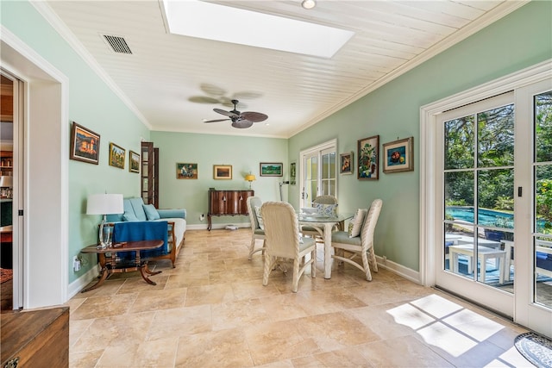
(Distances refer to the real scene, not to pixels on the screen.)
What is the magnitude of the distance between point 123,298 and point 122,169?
89.9 inches

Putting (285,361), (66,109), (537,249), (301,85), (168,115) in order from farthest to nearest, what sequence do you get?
(168,115)
(301,85)
(66,109)
(537,249)
(285,361)

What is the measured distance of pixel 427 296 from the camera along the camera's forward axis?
2.51m

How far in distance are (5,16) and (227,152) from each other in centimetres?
514

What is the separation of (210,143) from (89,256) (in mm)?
4261

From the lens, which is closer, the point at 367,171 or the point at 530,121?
the point at 530,121

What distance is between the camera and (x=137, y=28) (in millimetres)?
2281

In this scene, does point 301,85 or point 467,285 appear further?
point 301,85

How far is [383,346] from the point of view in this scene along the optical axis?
1733 mm

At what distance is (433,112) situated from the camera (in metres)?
2.70

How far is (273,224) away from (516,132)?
228 cm

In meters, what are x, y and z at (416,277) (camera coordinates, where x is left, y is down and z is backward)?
(-1.65, 1.09, -2.89)

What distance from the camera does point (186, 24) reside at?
2.38 meters

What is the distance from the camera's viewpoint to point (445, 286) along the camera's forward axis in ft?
8.68

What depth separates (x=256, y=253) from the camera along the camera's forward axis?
13.6 ft

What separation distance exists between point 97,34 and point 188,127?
12.5ft

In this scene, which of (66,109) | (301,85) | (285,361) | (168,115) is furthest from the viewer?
(168,115)

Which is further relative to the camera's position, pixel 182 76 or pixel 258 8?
pixel 182 76

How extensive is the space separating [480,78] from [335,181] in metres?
2.72

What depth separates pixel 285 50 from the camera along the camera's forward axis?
8.81ft

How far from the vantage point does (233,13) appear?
250 centimetres

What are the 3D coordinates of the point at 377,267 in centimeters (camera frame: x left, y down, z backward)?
(-138, 114, -334)

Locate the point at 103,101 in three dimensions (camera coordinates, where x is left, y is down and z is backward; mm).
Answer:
(2296, -1099, -3268)
